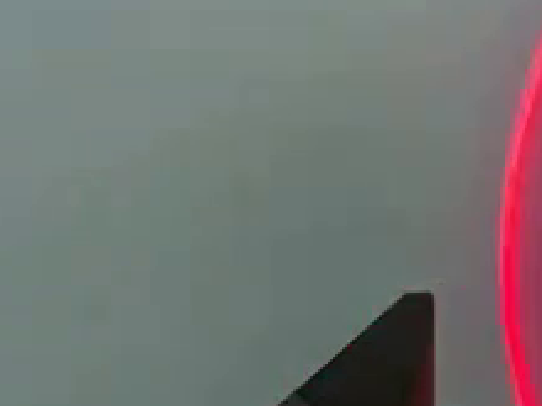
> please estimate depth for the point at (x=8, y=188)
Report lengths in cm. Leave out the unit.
13.6
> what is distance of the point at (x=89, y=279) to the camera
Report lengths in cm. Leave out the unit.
13.5
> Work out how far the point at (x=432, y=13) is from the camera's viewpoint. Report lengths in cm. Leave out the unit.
13.3
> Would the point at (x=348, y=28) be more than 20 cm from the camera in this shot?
No
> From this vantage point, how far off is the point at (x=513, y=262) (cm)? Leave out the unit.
13.2
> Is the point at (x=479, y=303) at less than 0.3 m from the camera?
Yes
